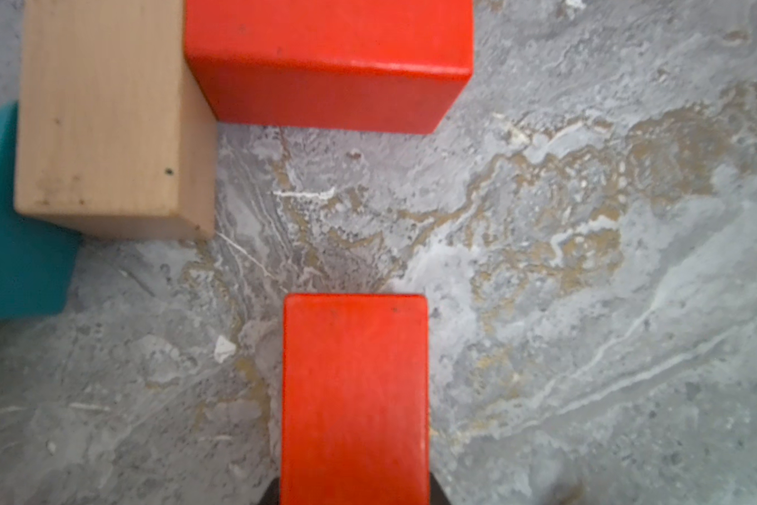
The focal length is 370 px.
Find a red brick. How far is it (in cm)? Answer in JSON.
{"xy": [354, 390], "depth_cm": 7.6}
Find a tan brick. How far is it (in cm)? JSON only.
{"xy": [104, 84], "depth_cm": 7.1}
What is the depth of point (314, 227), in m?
0.101
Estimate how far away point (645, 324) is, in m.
0.111
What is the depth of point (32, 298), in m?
0.083
